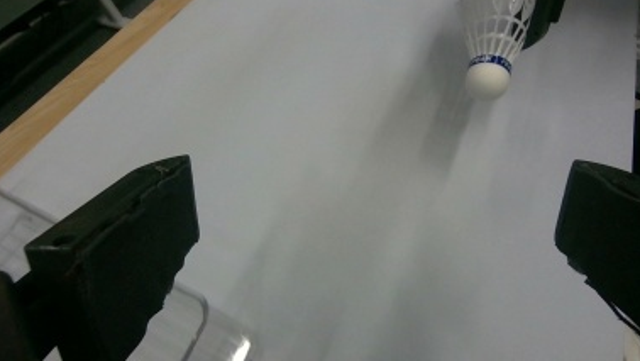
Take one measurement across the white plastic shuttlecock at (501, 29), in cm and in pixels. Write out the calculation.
Physical size ≈ 4.1 cm
Edge pixels: (463, 17), (524, 37)
Apparent size = √((524 - 463)² + (37 - 17)²) = 64 px
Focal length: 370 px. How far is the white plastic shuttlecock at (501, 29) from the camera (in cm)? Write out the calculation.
Depth = focal length × physical size / apparent size = 370 × 4.1 / 64 = 23.7 cm
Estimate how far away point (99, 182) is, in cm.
32.0
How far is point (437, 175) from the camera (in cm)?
27.8
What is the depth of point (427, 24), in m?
0.384
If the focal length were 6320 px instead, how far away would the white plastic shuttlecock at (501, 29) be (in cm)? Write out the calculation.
Depth = focal length × physical size / apparent size = 6320 × 4.1 / 64 = 404.9 cm
